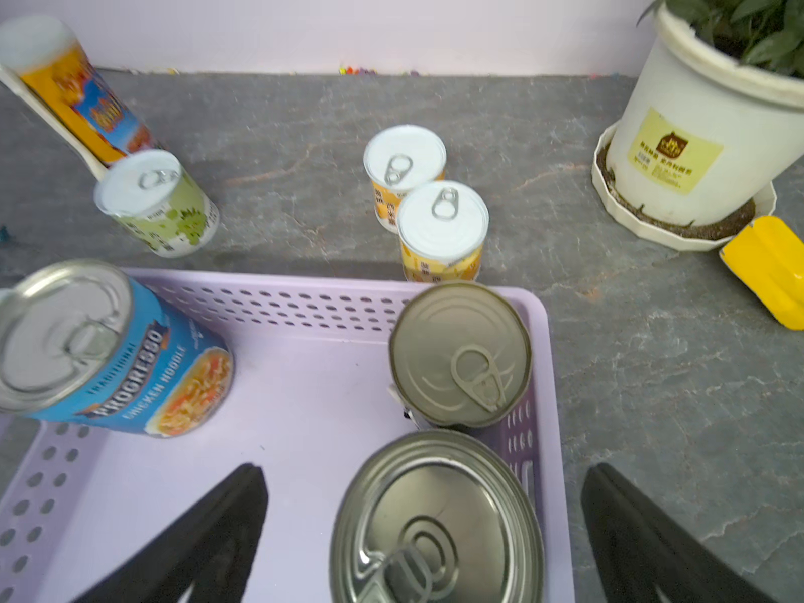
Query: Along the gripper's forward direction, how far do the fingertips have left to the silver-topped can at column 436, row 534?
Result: 21 millimeters
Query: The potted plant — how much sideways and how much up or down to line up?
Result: 205 millimeters to the right and 109 millimeters up
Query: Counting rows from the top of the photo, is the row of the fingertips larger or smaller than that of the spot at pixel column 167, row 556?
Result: smaller
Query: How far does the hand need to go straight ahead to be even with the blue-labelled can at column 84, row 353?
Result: 85 millimeters
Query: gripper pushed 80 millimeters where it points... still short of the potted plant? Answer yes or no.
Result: yes
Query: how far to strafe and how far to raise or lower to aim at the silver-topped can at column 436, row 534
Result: 6 millimeters to the right and 58 millimeters down
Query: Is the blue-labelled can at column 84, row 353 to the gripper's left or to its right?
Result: left
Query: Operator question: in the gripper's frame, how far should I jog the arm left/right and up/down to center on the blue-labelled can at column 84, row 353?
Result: 182 millimeters to the left and 20 millimeters down
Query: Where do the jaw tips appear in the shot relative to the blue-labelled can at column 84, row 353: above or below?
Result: below
